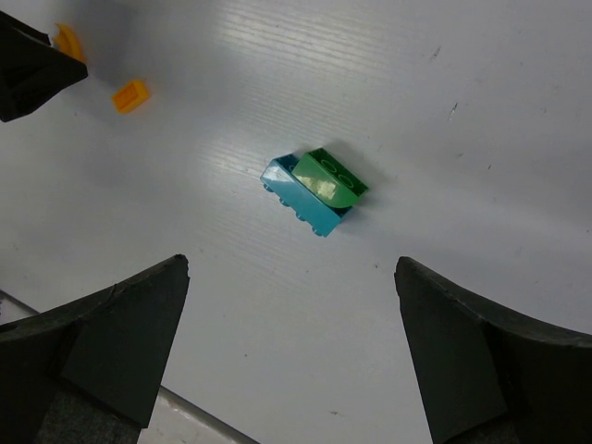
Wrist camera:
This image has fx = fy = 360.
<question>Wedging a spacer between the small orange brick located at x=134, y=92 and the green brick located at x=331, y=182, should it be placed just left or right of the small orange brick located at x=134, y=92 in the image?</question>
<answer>Right.</answer>
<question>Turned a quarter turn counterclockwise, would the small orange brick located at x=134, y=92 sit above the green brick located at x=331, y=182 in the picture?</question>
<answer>No.</answer>
